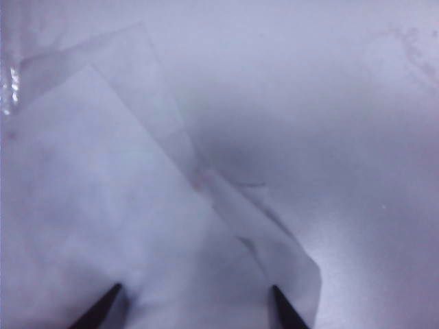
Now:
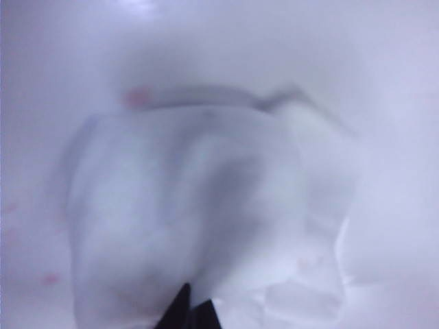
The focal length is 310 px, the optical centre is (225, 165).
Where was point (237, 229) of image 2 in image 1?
out of view
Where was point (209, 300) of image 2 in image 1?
on the gripper
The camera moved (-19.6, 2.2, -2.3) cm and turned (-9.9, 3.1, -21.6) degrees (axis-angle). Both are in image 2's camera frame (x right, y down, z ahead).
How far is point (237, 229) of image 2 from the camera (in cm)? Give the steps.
In image 1: out of view, so can't triangulate
Depth ~ 10.6 cm
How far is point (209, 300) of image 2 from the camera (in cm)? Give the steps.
In image 1: it moves with the camera, so can't triangulate
Depth ~ 8.7 cm
